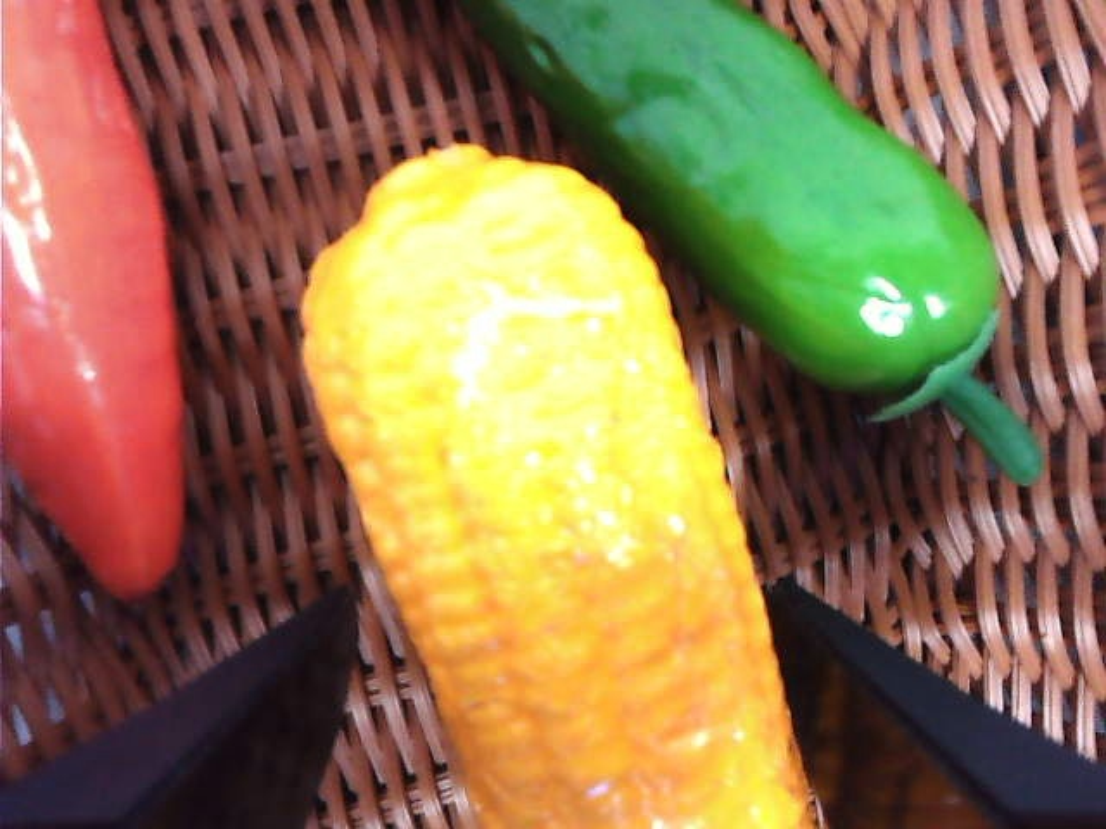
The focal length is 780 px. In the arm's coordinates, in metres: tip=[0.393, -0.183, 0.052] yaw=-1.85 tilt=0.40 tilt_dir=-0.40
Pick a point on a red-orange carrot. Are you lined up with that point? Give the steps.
Red-orange carrot: pixel (78, 311)
Where the gripper would land: (572, 603)
Gap right in the picture ≈ -0.067 m
Gap up in the picture ≈ 0.043 m
Picture right, in the arm's axes = (cos(yaw), sin(yaw)) = (cos(-1.85), sin(-1.85)) = (-0.276, -0.961)
Picture up, in the arm's axes = (-sin(yaw), cos(yaw)) = (0.961, -0.276)
Move = gap right * picture right + gap up * picture up = -0.067 * (-0.276, -0.961) + 0.043 * (0.961, -0.276) = (0.060, 0.053) m
New position = tip + move = (0.393, -0.183) + (0.060, 0.053) = (0.453, -0.130) m
Distance to move = sqrt(0.060^2 + 0.053^2) = 0.080 m
Lined up (within 0.02 m)? 0.080 >= 0.02, so no
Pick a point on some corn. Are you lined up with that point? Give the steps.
Corn: pixel (536, 499)
Where the gripper would land: (572, 603)
Gap right in the picture ≈ -0.006 m
Gap up in the picture ≈ 0.018 m
Picture right, in the arm's axes = (cos(yaw), sin(yaw)) = (cos(-1.85), sin(-1.85)) = (-0.276, -0.961)
Picture up, in the arm's axes = (-sin(yaw), cos(yaw)) = (0.961, -0.276)
Move = gap right * picture right + gap up * picture up = -0.006 * (-0.276, -0.961) + 0.018 * (0.961, -0.276) = (0.019, 0.001) m
New position = tip + move = (0.393, -0.183) + (0.019, 0.001) = (0.412, -0.182) m
Distance to move = sqrt(0.019^2 + 0.001^2) = 0.019 m
Lined up (within 0.02 m)? 0.019 < 0.02, so yes
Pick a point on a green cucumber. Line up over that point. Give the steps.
Green cucumber: pixel (762, 190)
Where the gripper would land: (572, 603)
Gap right in the picture ≈ 0.025 m
Gap up in the picture ≈ 0.059 m
Picture right, in the arm's axes = (cos(yaw), sin(yaw)) = (cos(-1.85), sin(-1.85)) = (-0.276, -0.961)
Picture up, in the arm's axes = (-sin(yaw), cos(yaw)) = (0.961, -0.276)
Move = gap right * picture right + gap up * picture up = 0.025 * (-0.276, -0.961) + 0.059 * (0.961, -0.276) = (0.050, -0.040) m
New position = tip + move = (0.393, -0.183) + (0.050, -0.040) = (0.443, -0.223) m
Distance to move = sqrt(0.050^2 + (-0.040)^2) = 0.064 m
Already lined up (within 0.02 m)? 0.064 >= 0.02, so no
